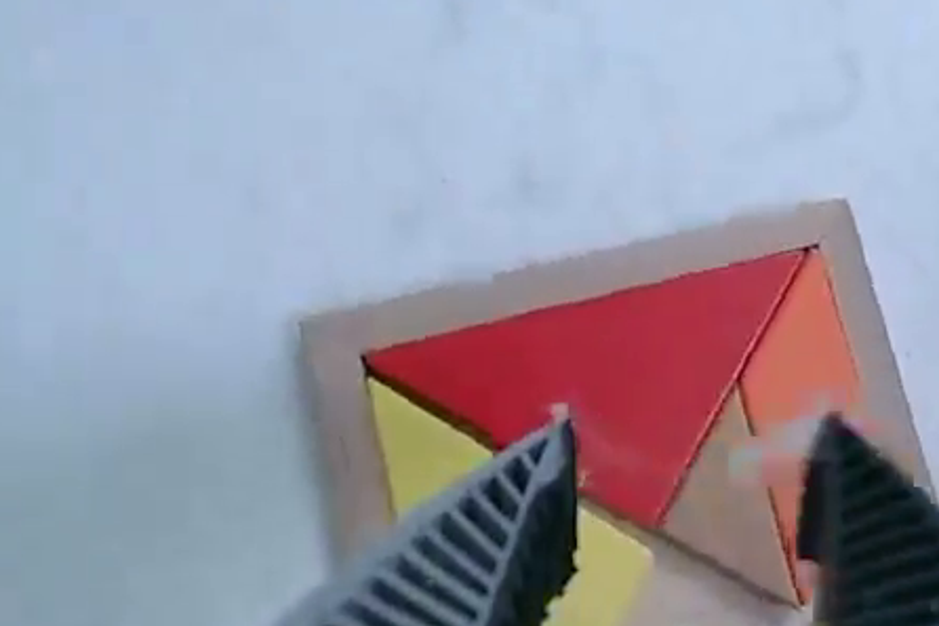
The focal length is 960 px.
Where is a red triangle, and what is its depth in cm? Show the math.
Position in the image: (643, 359)
Opposite edges: (582, 301), (632, 519)
Span in pixels = √((632 − 582)² + (519 − 301)²) = 224 px
Actual span ≈ 4.3 cm
Depth = focal length × actual span / span in pixels = 960 × 4.3 / 224 = 18.4 cm
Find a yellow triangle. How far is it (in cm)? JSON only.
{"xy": [428, 454], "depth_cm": 18.0}
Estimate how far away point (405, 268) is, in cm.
19.1
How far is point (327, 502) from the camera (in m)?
0.185
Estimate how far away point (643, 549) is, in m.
0.183
